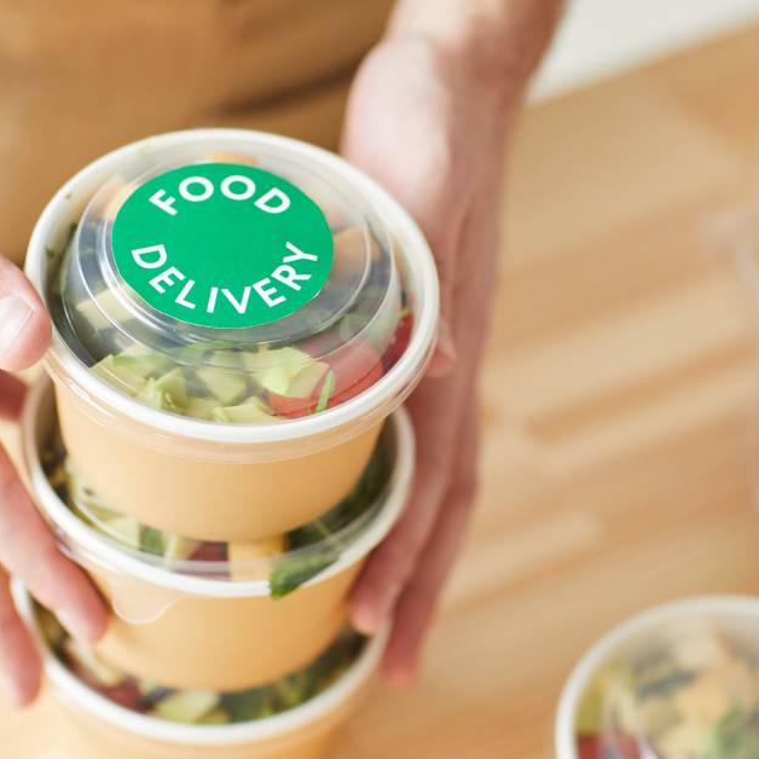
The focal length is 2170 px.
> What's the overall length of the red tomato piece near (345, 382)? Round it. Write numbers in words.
four centimetres
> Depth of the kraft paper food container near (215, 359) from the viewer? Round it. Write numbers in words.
eighty-one centimetres
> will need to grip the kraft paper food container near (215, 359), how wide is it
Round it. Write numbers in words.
fifteen centimetres
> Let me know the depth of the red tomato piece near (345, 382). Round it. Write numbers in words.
eighty-two centimetres
